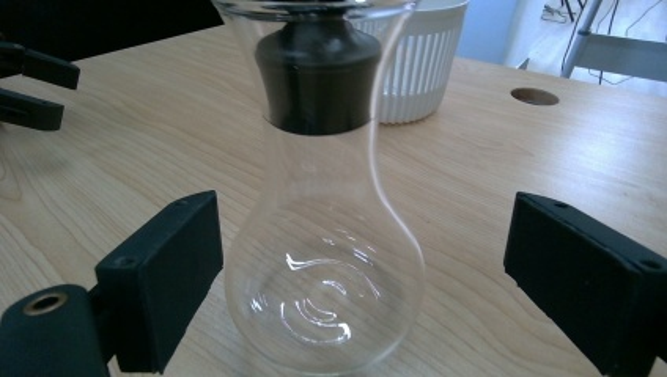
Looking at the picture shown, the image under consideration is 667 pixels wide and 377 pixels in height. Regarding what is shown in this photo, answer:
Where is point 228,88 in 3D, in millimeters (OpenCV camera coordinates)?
(-122, -117, 401)

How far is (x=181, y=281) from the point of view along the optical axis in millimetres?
75

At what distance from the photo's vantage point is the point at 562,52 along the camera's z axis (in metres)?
2.570

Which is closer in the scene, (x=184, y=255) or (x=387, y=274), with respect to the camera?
(x=184, y=255)

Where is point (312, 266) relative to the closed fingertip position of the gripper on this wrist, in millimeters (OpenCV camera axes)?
(-20, 37, 80)

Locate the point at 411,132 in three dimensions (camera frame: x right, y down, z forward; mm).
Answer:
(73, -52, 318)

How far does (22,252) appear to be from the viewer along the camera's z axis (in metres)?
0.205

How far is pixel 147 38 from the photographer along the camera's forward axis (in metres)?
1.206

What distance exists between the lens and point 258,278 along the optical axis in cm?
18.4

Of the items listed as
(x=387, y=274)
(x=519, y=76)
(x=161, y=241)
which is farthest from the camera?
(x=519, y=76)

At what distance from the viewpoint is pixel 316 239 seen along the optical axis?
209mm

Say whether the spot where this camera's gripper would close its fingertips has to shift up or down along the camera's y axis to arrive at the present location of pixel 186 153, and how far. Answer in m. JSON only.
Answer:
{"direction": "up", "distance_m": 0.036}

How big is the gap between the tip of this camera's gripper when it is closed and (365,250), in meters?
0.096

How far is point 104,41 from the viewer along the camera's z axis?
1.117 meters

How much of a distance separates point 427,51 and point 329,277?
207mm

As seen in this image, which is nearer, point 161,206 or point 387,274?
point 387,274

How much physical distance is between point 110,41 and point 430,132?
4.076ft

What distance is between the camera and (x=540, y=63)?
2360mm

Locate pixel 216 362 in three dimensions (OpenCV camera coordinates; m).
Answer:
(-0.053, 0.079, 0.155)

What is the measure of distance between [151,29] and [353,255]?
4.395ft

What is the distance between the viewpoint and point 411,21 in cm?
26.5

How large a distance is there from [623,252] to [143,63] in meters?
0.547

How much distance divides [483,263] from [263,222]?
136 millimetres

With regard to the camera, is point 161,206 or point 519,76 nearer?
point 161,206

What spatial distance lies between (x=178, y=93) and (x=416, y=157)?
28.1 cm

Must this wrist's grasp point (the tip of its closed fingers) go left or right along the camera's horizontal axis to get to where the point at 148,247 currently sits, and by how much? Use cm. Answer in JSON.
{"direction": "left", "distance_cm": 4.5}

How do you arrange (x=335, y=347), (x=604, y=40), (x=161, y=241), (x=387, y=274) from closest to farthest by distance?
(x=161, y=241) → (x=335, y=347) → (x=387, y=274) → (x=604, y=40)
